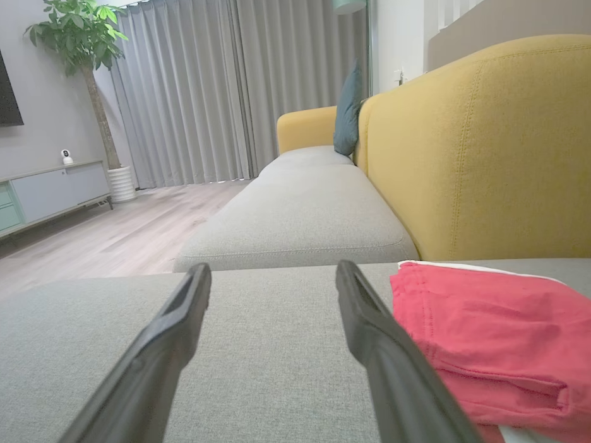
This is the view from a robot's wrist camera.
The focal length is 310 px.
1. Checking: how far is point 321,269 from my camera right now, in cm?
Looks like 47 cm.
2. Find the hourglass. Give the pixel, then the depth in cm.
I don't see the hourglass anywhere in the frame.
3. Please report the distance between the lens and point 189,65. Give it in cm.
It's roughly 359 cm from the lens.
